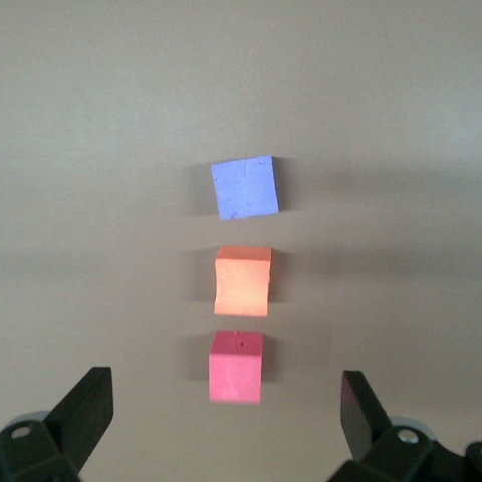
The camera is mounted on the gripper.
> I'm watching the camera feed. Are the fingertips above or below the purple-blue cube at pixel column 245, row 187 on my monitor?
The fingertips appear below the purple-blue cube at pixel column 245, row 187 in the frame.
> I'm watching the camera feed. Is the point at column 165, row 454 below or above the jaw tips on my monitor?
In the image, the point at column 165, row 454 is below the jaw tips.
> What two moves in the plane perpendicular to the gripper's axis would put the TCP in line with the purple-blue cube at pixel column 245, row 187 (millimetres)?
Go 3 millimetres to the right and 100 millimetres up.
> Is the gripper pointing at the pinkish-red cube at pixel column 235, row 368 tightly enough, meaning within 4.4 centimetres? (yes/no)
no
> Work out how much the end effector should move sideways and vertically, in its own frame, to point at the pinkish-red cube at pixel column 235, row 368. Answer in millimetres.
The alignment correction needed for the pinkish-red cube at pixel column 235, row 368 in the tool frame is 9 millimetres to the left and 103 millimetres down.
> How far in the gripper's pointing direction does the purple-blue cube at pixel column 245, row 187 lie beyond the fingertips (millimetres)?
Close to 241 millimetres.
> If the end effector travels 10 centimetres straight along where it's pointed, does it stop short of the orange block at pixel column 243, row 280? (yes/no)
yes
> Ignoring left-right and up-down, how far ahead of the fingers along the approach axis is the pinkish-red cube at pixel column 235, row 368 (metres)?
Close to 0.274 metres.
